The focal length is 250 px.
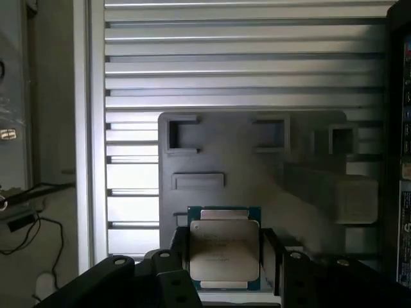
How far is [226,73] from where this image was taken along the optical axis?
0.955ft

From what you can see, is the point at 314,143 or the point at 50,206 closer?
the point at 314,143

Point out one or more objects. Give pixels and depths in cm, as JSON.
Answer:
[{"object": "cpu", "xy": [224, 247], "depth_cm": 14.4}]

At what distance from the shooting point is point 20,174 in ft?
3.30

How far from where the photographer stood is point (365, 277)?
0.09m

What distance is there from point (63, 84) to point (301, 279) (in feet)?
4.19

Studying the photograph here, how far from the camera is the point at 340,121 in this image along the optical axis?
285 millimetres

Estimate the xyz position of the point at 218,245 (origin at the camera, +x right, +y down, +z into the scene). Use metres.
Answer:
(0.008, 0.051, 0.145)

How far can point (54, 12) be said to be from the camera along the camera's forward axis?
111.4cm

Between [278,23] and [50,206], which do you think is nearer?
[278,23]

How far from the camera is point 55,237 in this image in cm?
114.4

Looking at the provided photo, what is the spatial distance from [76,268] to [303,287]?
1310 mm

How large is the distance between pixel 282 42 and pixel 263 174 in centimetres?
15.3

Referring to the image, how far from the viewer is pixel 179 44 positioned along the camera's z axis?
0.956ft

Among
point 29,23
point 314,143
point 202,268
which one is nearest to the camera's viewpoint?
point 202,268

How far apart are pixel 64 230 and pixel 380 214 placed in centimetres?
122.5

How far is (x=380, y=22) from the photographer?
0.28 metres

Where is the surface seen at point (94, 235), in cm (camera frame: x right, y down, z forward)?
(-13.3, 9.5, 30.3)
